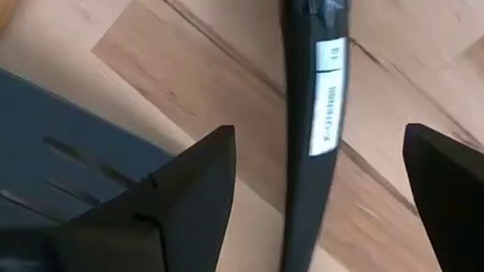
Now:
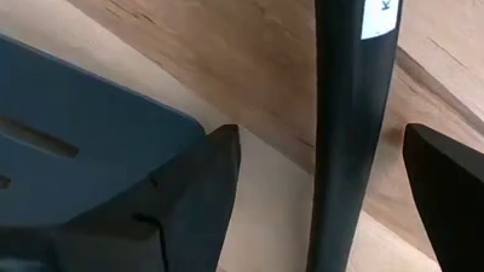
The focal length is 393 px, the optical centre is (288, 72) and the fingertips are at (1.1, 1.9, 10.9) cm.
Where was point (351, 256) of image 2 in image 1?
out of view
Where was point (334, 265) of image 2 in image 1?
out of view
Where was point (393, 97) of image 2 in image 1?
[343, 177]
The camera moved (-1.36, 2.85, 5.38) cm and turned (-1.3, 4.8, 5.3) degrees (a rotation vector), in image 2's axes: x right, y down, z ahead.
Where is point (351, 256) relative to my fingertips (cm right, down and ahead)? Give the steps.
Same point in image 1: out of view, so can't triangulate
Estimated depth ≈ 11.5 cm
Right of the camera = (x - centre x) * depth / focal length = (351 - 288) * 11.5 / 393 = 1.8 cm
Down from the camera = (y - centre y) * depth / focal length = (256 - 72) * 11.5 / 393 = 5.4 cm
From the fingertips = (right, down, depth) - fingertips = (1.8, 5.4, 11.5) - (1.1, 1.9, 10.9) = (0.7, 3.5, 0.6) cm
Between the fingers? no
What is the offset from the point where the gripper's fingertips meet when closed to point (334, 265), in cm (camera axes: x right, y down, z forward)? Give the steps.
Same point in image 1: out of view, so can't triangulate
Estimated depth ≈ 9.9 cm
Right of the camera = (x - centre x) * depth / focal length = (334 - 288) * 9.9 / 393 = 1.2 cm
Down from the camera = (y - centre y) * depth / focal length = (265 - 72) * 9.9 / 393 = 4.9 cm
From the fingertips = (right, down, depth) - fingertips = (1.2, 4.9, 9.9) - (1.1, 1.9, 10.9) = (0.1, 3.0, -1.0) cm
Between the fingers? no
